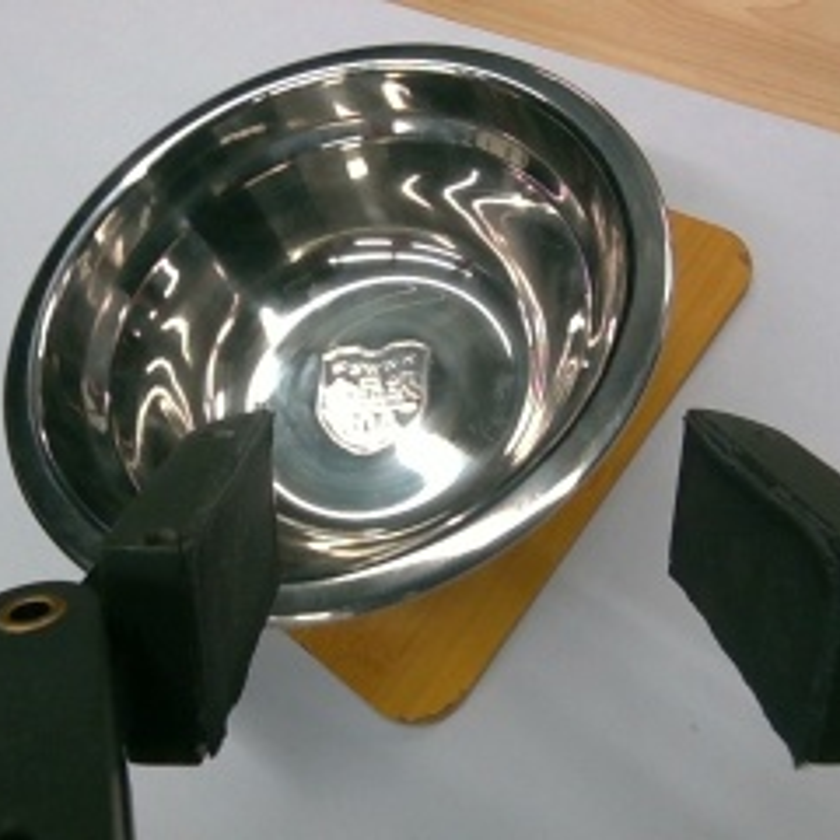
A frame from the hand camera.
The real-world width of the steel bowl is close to 132 millimeters.
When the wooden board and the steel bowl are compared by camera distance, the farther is the steel bowl.
